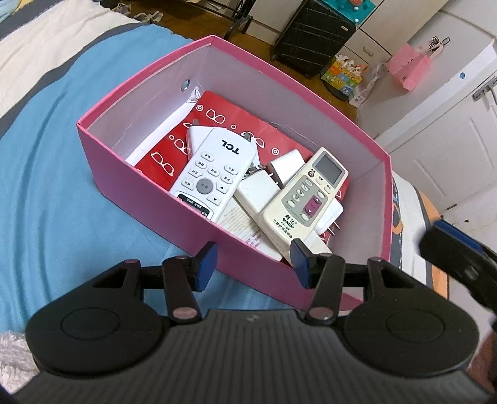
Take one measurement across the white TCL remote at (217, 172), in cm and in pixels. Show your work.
True size ≈ 5.6 cm
Endpoints: (192, 156), (237, 186)
Size in pixels = √((237 − 192)² + (186 − 156)²) = 54 px
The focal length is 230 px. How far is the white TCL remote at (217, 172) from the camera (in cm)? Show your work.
Depth = focal length × true size ÷ size in pixels = 230 × 5.6 ÷ 54 = 23.9 cm
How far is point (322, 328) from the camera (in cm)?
5.3
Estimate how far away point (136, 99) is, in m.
0.194
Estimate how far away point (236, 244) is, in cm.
14.4
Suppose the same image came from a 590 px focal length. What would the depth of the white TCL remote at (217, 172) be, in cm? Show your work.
Depth = focal length × true size ÷ size in pixels = 590 × 5.6 ÷ 54 = 61.2 cm
